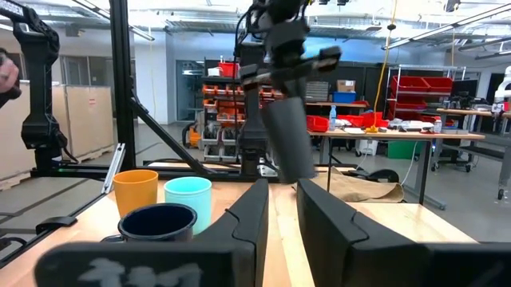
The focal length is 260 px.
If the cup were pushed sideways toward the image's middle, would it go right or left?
Right.
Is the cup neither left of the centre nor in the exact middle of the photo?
No.
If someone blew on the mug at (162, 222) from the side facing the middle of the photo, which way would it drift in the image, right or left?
Left.
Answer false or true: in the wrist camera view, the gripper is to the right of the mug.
True.
